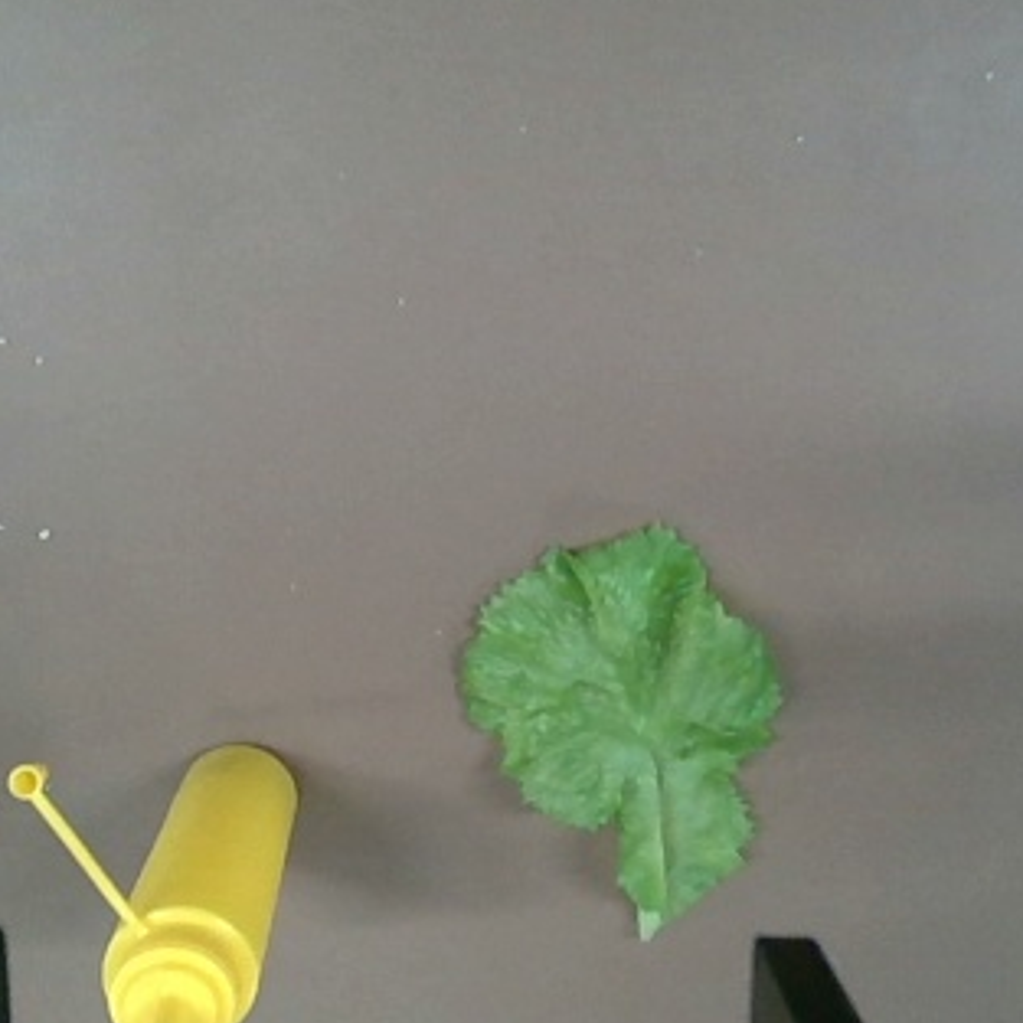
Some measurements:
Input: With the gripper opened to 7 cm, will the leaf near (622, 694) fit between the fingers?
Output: No
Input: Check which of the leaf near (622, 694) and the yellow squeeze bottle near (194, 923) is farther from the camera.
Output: The leaf
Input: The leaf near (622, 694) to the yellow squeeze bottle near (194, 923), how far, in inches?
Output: 7.6 in
